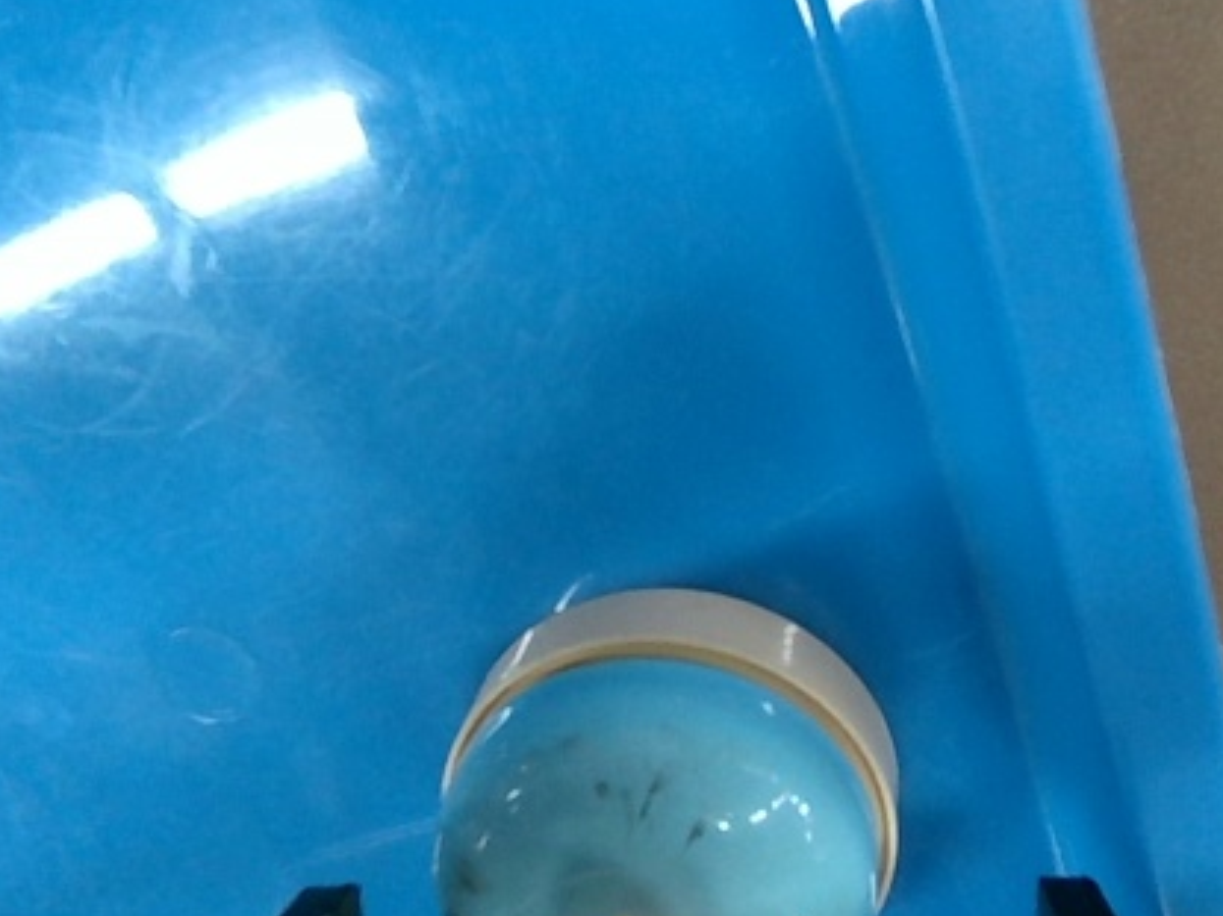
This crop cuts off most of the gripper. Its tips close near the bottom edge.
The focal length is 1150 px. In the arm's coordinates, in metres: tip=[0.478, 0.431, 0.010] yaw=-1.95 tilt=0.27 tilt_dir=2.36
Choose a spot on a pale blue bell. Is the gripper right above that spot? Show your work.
Pale blue bell: pixel (667, 840)
Going straight down, the gripper lands at: (700, 902)
Offset right in the picture: about 0.000 m
Offset up in the picture: about 0.029 m
Picture right, in the arm's axes = (cos(yaw), sin(yaw)) = (cos(-1.95), sin(-1.95)) = (-0.370, -0.929)
Picture up, in the arm's axes = (-sin(yaw), cos(yaw)) = (0.929, -0.370)
Move = offset right * picture right + offset up * picture up = 0.000 * (-0.370, -0.929) + 0.029 * (0.929, -0.370) = (0.027, -0.011) m
Target = tip + move = (0.478, 0.431) + (0.027, -0.011) = (0.505, 0.420) m
Distance to move = sqrt(0.027^2 + (-0.011)^2) = 0.029 m
Lined up (within 0.02 m)? 0.029 >= 0.02, so no
